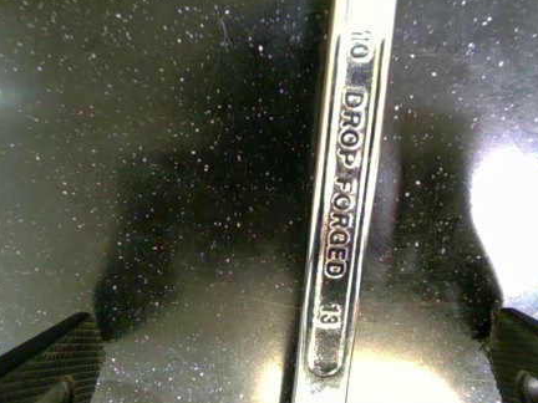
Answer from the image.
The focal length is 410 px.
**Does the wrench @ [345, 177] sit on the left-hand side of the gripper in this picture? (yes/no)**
No.

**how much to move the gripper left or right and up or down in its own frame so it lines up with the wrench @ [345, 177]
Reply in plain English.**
To line the gripper up with the wrench @ [345, 177] in its own frame, it should move 1.2 cm right and 4.0 cm up.

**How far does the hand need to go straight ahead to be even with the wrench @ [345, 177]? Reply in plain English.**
Measured along the approach axis, the fingertips are short of the wrench @ [345, 177] by 0.6 cm.

